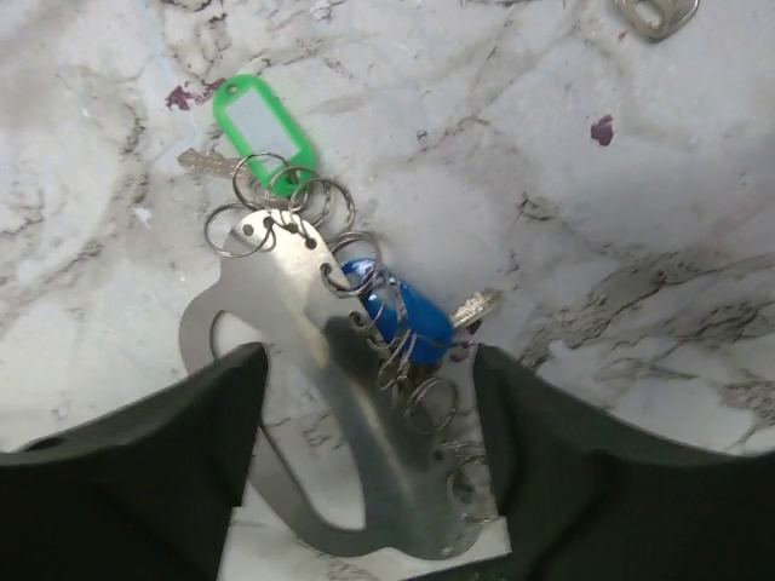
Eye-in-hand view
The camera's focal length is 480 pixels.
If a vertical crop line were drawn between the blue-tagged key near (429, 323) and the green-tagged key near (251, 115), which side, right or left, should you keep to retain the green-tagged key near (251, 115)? left
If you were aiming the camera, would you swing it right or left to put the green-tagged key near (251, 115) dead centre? left
